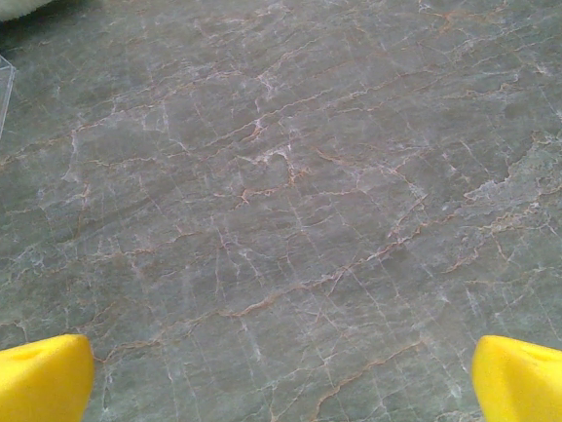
A string stretched from the point at (424, 60) to the point at (72, 305) would measure 28.0 cm.
In this photo, of the point at (530, 414) and the point at (424, 60), the one closer to the camera is the point at (530, 414).
From the point at (17, 313) to the point at (339, 248) it is 18.8 cm.
The distance from the camera to the point at (510, 248) is 19.8 cm.
